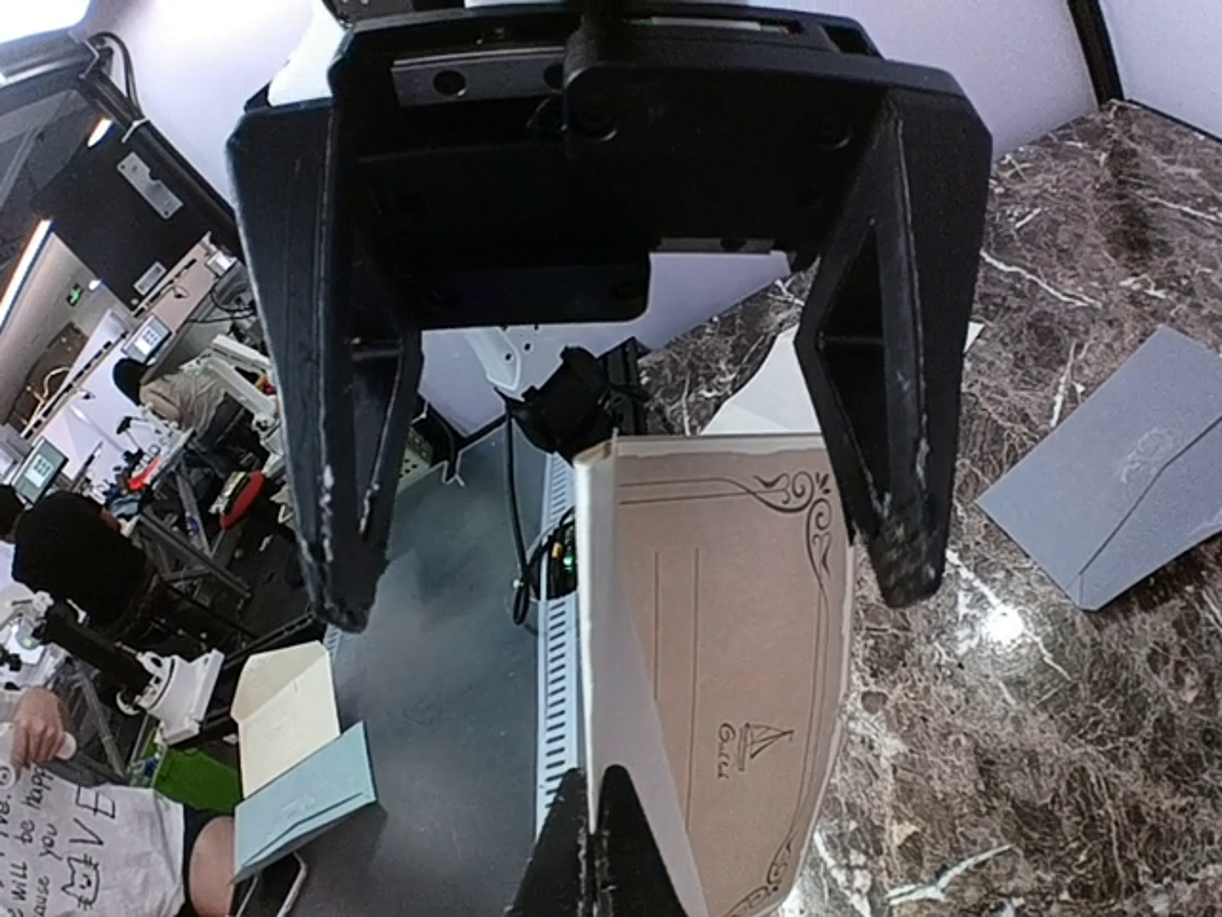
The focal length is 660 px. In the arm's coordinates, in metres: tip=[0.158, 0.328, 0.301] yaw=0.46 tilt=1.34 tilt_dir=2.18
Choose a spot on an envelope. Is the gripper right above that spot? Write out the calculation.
Envelope: pixel (1117, 491)
Spot straight below the gripper: below the picture
Offset right in the picture ~ 0.207 m
Offset up in the picture ~ 0.192 m
Picture right, in the arm's axes = (cos(yaw), sin(yaw)) = (cos(0.46), sin(0.46)) = (0.896, 0.444)
Picture up, in the arm's axes = (-sin(yaw), cos(yaw)) = (-0.444, 0.896)
Move = offset right * picture right + offset up * picture up = 0.207 * (0.896, 0.444) + 0.192 * (-0.444, 0.896) = (0.100, 0.264) m
Goal = tip + move = (0.158, 0.328) + (0.100, 0.264) = (0.258, 0.592) m
Length of the move = sqrt(0.100**2 + 0.264**2) = 0.282 m
Lined up (within 0.02 m)? 0.282 >= 0.02, so no
